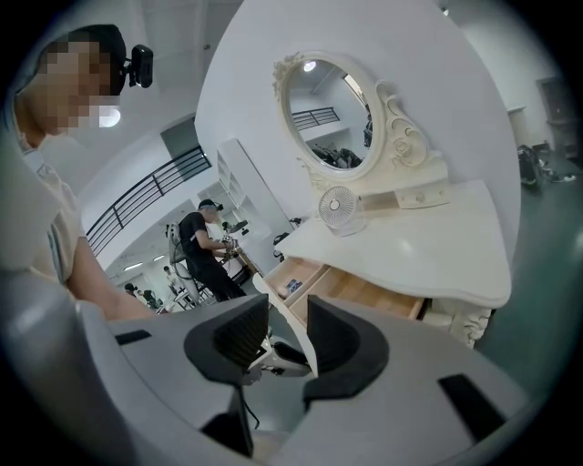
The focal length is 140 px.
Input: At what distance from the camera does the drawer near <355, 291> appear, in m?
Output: Approx. 0.410 meters.
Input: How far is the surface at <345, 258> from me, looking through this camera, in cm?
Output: Approx. 39.0 centimeters.
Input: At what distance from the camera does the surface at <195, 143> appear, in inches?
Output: Approx. 127.0 inches.
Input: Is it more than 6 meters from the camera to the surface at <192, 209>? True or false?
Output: False.
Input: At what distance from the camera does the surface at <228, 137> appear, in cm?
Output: Approx. 155.2 centimeters.
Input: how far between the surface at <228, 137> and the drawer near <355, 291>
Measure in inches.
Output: Approx. 83.4 inches.
